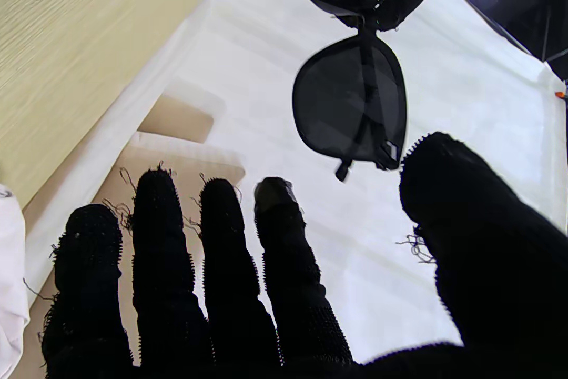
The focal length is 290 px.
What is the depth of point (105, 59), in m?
0.387
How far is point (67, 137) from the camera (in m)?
0.406
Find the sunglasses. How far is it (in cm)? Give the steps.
Position in the image: (352, 106)
Edges: (296, 80), (405, 93)
Size in pixels = sqrt((405 - 296)^2 + (93 - 80)^2) = 110 px
Physical size: about 5.5 cm
Depth = focal length * physical size / size in pixels = 290 * 5.5 / 110 = 14.5 cm
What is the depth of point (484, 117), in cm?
79.8
